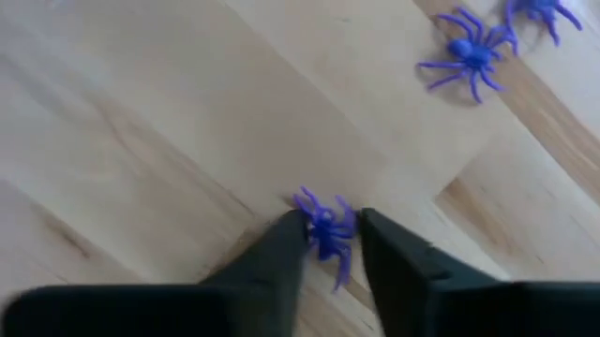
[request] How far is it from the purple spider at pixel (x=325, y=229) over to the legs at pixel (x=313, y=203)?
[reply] about 9 mm
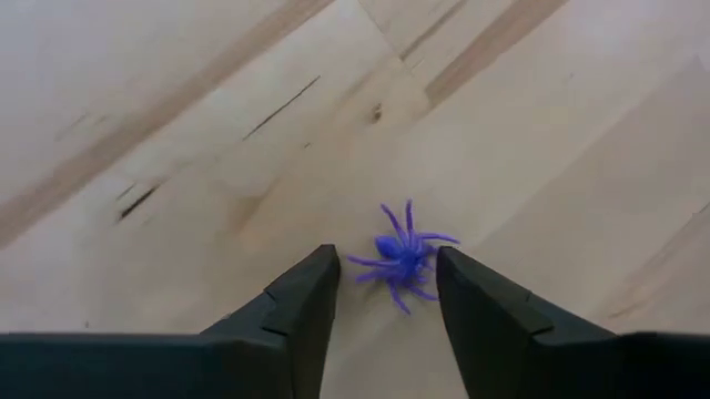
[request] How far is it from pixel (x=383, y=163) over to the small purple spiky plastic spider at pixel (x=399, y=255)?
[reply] about 28 mm
